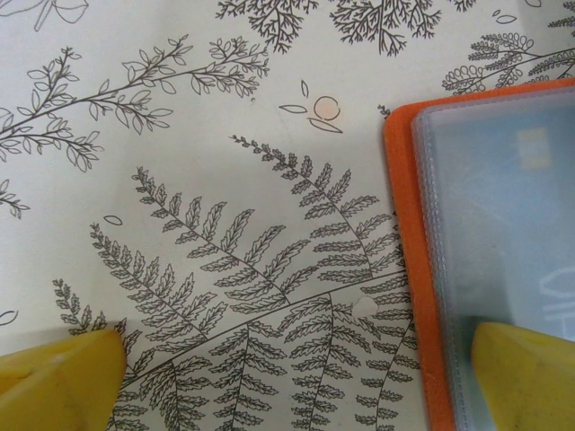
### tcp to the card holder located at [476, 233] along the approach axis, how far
1.0 cm.

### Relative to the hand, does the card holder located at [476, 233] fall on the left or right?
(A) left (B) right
B

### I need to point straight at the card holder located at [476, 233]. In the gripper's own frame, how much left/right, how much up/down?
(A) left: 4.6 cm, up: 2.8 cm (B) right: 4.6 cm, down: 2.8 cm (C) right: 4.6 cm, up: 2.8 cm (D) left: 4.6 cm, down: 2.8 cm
C

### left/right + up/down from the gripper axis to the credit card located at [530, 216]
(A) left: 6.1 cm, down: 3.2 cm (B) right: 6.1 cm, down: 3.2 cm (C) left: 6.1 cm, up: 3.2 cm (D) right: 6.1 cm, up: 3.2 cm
D

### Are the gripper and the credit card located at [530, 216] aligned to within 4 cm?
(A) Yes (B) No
B

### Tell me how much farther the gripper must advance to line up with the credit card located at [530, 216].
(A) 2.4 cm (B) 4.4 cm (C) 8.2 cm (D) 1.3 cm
D

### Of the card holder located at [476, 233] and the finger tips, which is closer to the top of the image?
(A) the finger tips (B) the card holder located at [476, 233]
B

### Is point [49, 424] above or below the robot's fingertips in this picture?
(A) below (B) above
A

